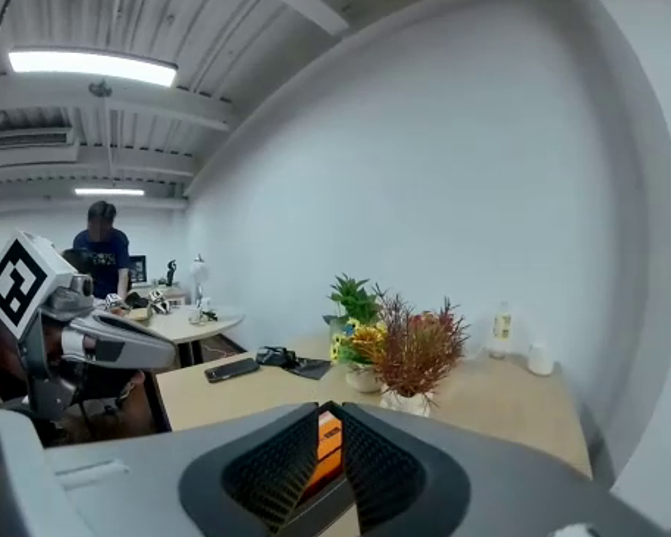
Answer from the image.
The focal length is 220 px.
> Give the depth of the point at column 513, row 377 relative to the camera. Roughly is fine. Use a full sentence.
From the lens, the point at column 513, row 377 is about 0.52 m away.
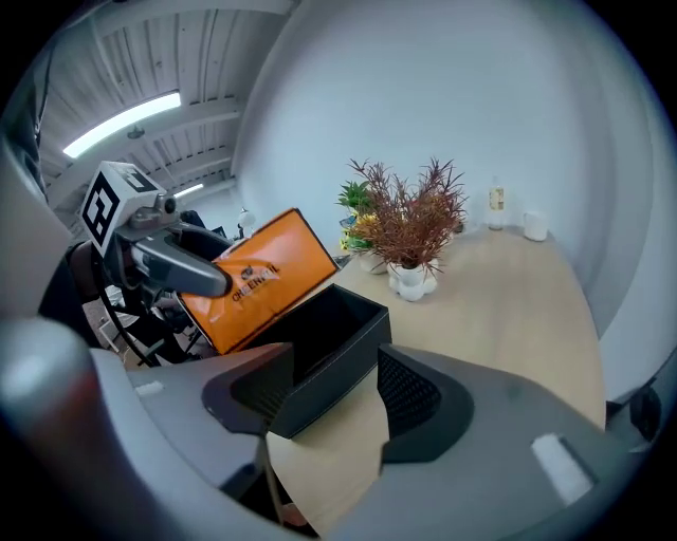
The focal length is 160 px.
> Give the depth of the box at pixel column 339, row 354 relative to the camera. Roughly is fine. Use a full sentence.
From the lens, the box at pixel column 339, row 354 is about 0.17 m away.
